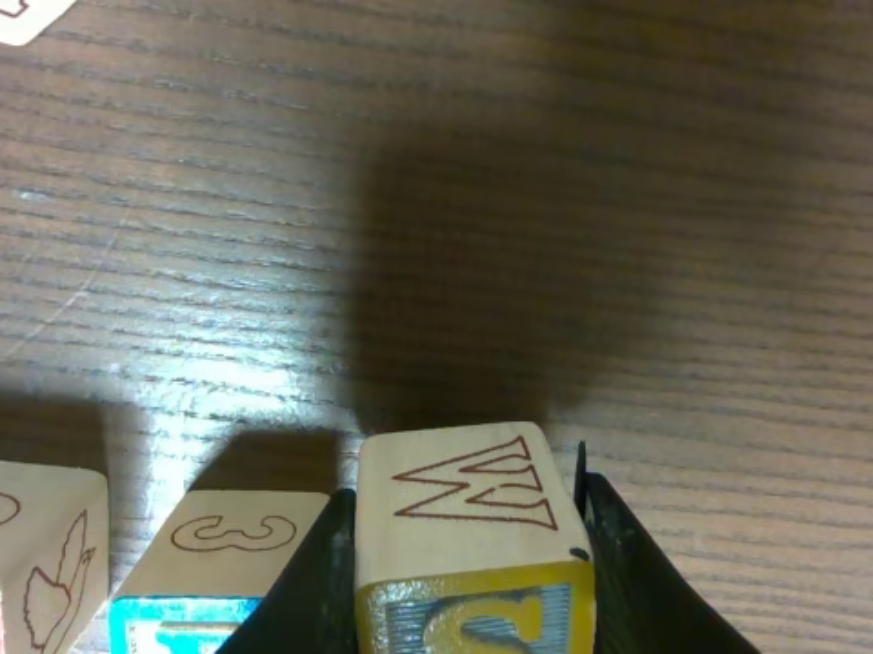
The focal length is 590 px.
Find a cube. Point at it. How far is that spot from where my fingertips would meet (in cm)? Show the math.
Where the fingertips would meet: pixel (452, 540), depth ≈ 9.5 cm
Cube: pixel (473, 560), depth ≈ 7.6 cm
Forward = object depth - fingertip depth = 7.6 - 9.5 = -1.9 cm
Right of the fingertips ≈ 0.3 cm
Down from the fingertips ≈ -0.4 cm
Straight-line distance = √(forward² + right² + down²) = √((-1.9)² + 0.3² + (-0.4)²) = 2.0 cm
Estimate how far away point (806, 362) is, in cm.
11.5
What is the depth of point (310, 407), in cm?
11.1
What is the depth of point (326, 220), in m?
0.103
